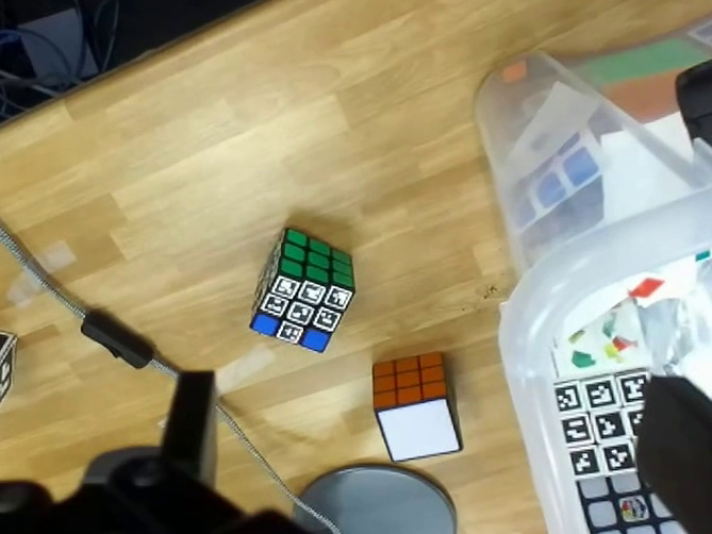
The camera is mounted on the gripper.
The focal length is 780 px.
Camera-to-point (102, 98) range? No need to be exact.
52 cm
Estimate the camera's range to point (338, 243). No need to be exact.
57 cm
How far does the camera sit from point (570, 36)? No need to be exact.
51 cm
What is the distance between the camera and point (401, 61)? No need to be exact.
51 cm
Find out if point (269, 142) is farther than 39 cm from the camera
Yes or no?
yes
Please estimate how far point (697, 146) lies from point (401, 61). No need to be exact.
25 cm
